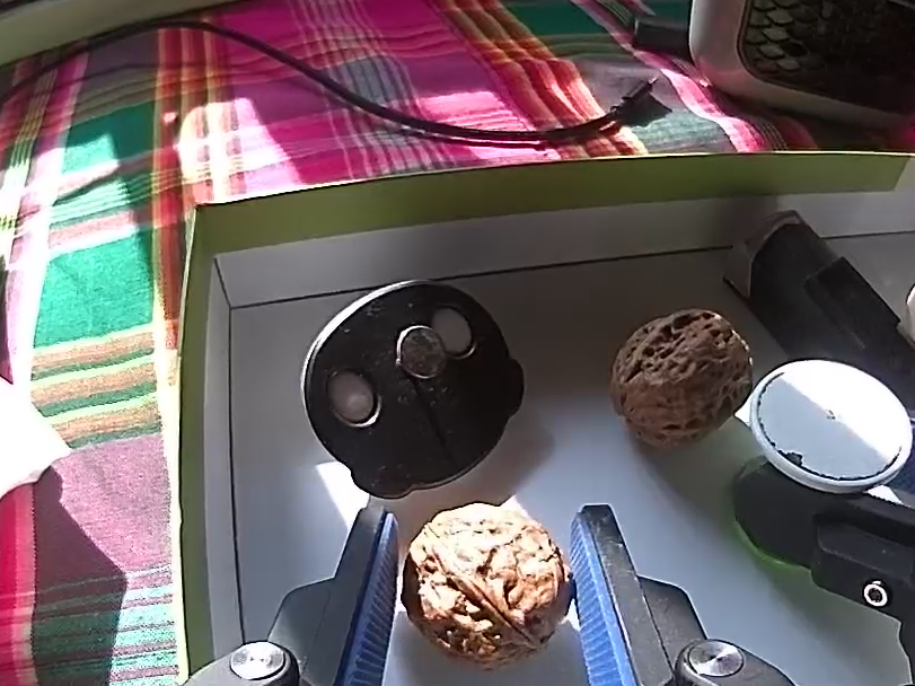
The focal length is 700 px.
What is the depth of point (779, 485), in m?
0.121
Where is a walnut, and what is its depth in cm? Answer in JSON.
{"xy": [679, 384], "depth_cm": 13.6}
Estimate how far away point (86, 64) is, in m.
0.252
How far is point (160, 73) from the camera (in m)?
0.243
